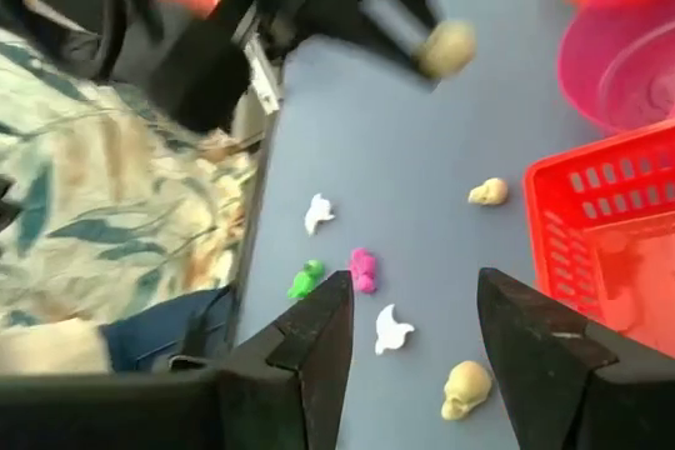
Stitching this image onto the right end of a panorama, would the skull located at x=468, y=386 sit nearer the stitch line than the far edge?
No.
For someone facing the lens head-on, which arm, left or right, could reach the skull without crossing their body?
Left.
